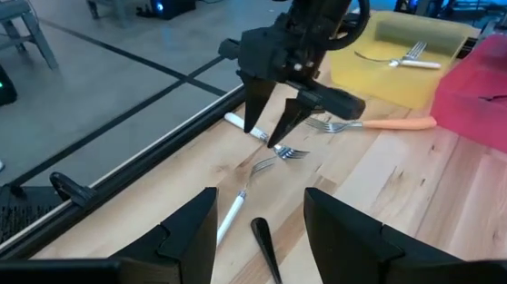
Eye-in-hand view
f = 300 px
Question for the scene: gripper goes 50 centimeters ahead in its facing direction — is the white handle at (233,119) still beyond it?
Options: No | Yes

No

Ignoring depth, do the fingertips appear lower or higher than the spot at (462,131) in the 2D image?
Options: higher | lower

lower

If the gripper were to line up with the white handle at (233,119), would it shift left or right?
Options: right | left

left

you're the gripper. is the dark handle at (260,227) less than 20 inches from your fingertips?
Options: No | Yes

Yes

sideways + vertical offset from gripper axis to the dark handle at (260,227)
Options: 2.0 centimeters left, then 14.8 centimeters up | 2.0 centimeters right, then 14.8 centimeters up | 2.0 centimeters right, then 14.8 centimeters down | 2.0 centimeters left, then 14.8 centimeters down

2.0 centimeters right, then 14.8 centimeters down

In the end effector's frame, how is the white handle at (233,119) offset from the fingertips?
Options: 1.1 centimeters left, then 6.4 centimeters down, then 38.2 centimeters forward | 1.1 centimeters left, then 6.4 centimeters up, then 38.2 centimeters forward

1.1 centimeters left, then 6.4 centimeters down, then 38.2 centimeters forward

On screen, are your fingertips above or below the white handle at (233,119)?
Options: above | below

below

